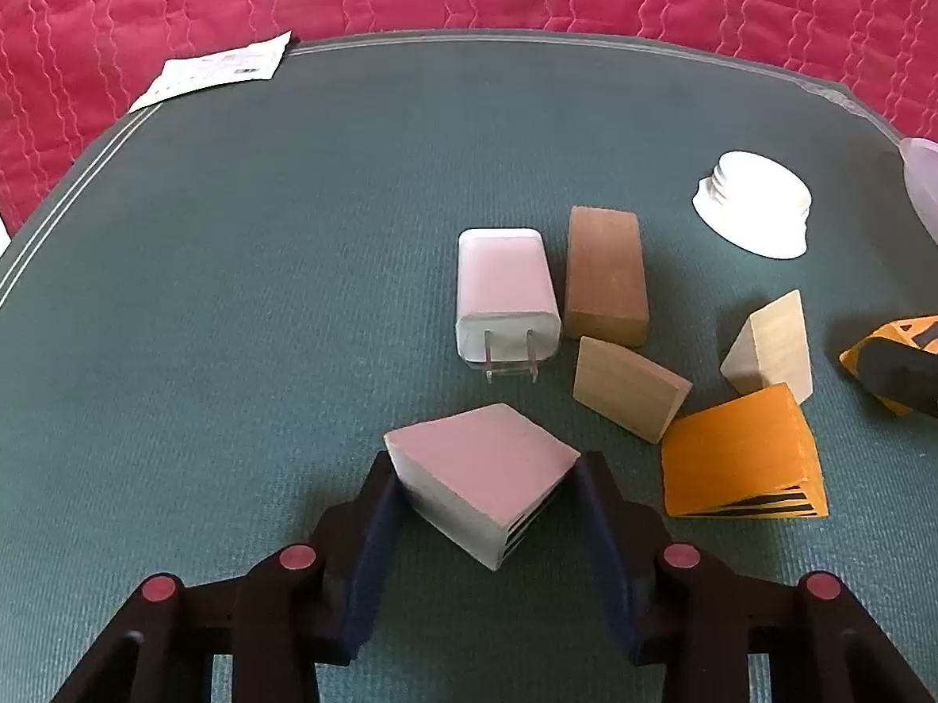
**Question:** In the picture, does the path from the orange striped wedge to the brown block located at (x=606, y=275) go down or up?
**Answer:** up

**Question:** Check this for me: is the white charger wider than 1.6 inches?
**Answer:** no

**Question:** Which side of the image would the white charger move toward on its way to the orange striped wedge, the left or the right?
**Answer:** right

